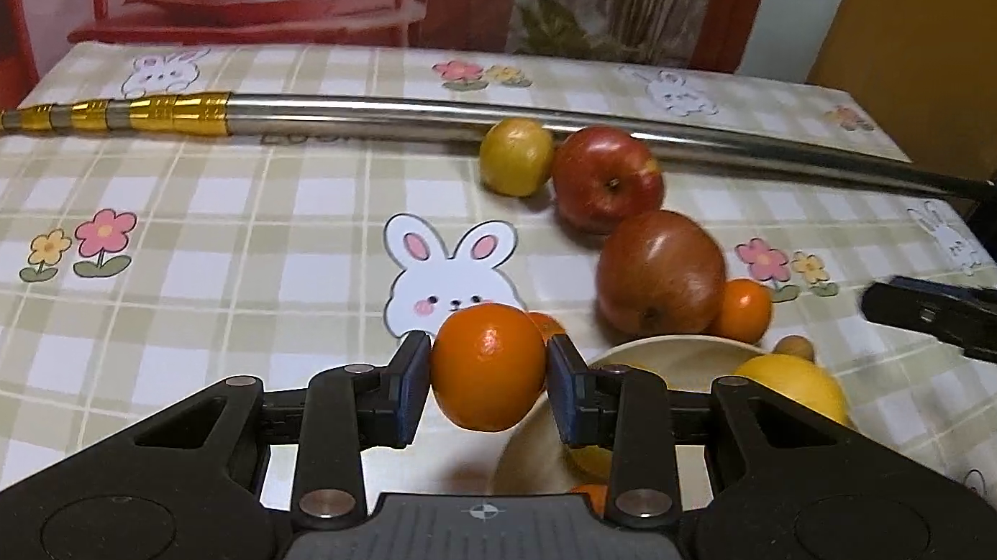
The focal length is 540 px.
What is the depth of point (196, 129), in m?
0.33
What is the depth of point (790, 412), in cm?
7.5
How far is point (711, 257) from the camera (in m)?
0.23
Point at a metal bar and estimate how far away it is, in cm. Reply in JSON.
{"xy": [206, 112], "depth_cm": 32.3}
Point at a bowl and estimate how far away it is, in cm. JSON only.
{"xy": [533, 462], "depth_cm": 19.2}
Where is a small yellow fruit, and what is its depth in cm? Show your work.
Location: (517, 151)
Edges: (508, 195), (523, 119)
Size in the image = √((523 − 508)² + (195 − 119)²) = 77 px
Physical size ≈ 4.7 cm
Depth = focal length × physical size ÷ size in the image = 540 × 4.7 ÷ 77 = 33.0 cm
